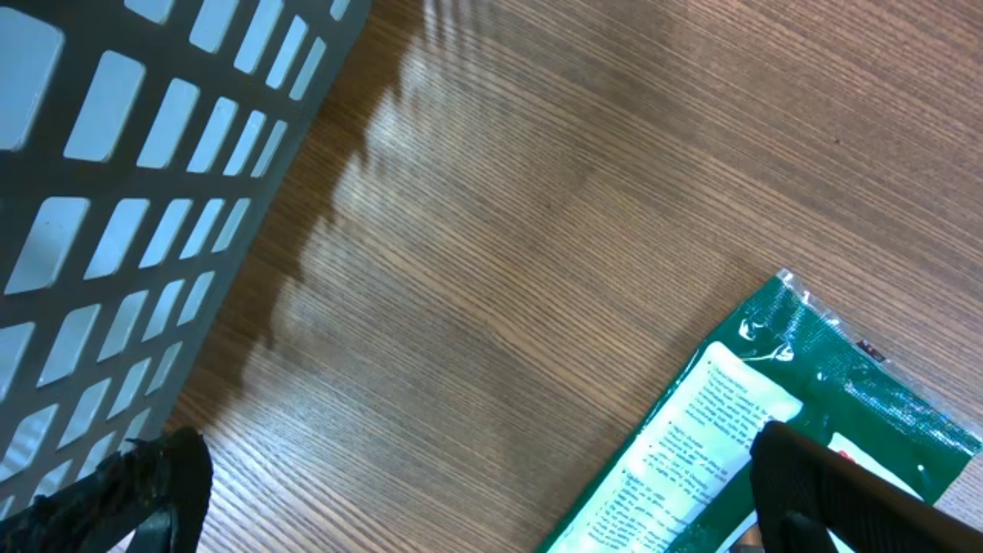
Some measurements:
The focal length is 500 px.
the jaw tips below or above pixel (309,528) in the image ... Above
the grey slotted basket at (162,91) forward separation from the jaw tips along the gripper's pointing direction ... 7.7cm
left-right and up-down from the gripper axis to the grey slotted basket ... Left by 9.3cm; up by 5.8cm
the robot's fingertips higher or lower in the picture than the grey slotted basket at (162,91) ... Lower
